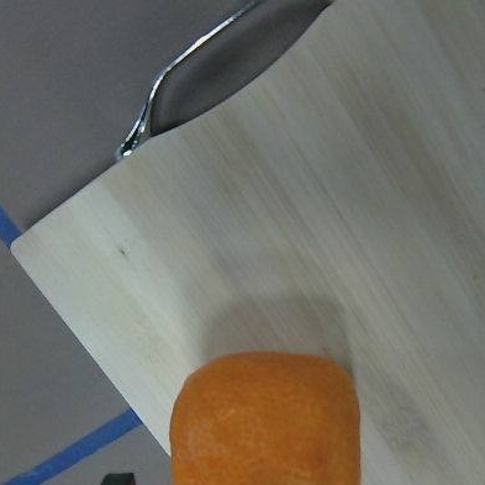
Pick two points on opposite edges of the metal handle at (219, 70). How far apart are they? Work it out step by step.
True size ≈ 2.3 cm
Edges: (197, 41), (236, 92)
Size in the image = √((236 - 197)² + (92 - 41)²) = 64 px
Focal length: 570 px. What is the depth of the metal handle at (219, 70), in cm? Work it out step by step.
Depth = focal length × true size / size in the image = 570 × 2.3 / 64 = 20.5 cm
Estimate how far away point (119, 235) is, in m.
0.234
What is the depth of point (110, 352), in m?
0.253
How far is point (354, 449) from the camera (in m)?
0.201
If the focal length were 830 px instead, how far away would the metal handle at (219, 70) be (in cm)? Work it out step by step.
Depth = focal length × true size / size in the image = 830 × 2.3 / 64 = 29.8 cm
